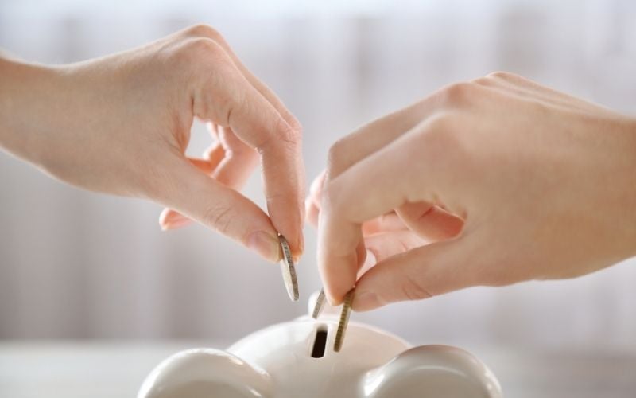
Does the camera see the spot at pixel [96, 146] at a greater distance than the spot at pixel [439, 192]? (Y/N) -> Y
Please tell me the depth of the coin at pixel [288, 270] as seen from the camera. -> 39.1 cm
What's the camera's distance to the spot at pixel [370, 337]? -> 39.3 cm
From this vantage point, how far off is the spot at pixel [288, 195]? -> 40.3 cm
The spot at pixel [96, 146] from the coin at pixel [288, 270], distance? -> 8.7 cm
